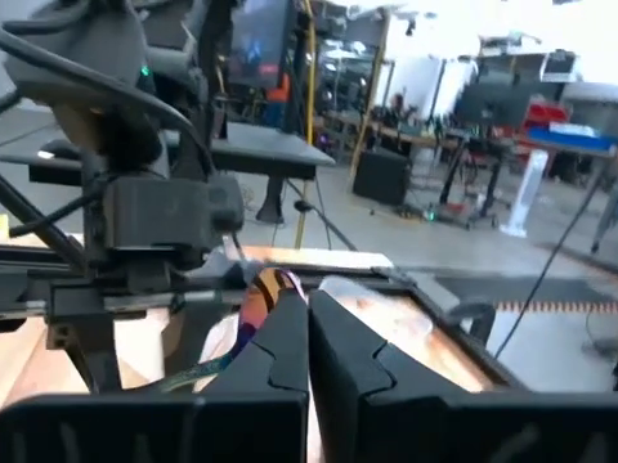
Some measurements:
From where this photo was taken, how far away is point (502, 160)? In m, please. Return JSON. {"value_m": 4.5}
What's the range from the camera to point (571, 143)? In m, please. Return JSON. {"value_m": 4.6}
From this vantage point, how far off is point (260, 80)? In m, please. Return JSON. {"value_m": 1.0}
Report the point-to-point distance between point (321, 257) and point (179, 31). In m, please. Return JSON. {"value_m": 0.5}
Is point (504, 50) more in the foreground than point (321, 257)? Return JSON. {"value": false}
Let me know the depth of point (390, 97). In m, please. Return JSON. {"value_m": 5.1}
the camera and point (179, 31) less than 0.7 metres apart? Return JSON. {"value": true}
